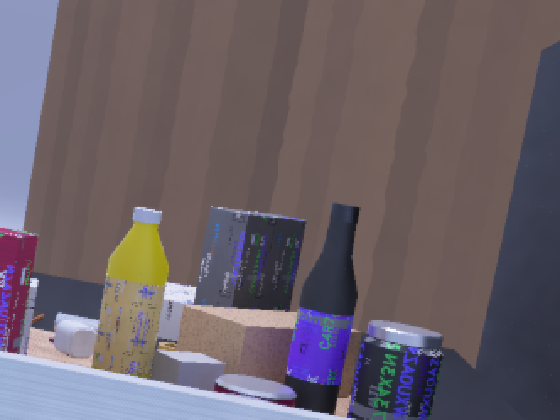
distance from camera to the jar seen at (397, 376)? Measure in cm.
Roughly 116.0 cm
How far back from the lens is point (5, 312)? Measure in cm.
Roughly 99.4 cm
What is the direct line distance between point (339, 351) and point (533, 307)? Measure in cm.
Roughly 59.3 cm
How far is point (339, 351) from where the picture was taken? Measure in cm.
Roughly 120.3 cm
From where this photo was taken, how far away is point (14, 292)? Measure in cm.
Roughly 100.5 cm
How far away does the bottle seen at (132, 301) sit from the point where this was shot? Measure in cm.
Roughly 116.7 cm
